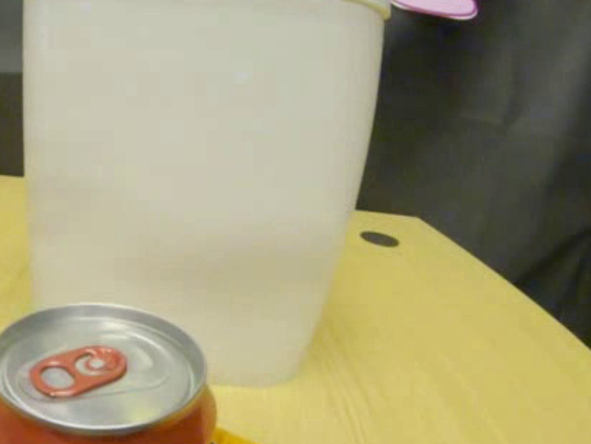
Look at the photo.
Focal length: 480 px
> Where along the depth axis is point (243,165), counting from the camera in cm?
Around 23.2 cm.
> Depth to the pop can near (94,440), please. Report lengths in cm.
8.5 cm or so.
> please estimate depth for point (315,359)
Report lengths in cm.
Point (315,359) sits about 32.8 cm away.
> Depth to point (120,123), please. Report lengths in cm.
Estimated at 21.4 cm.
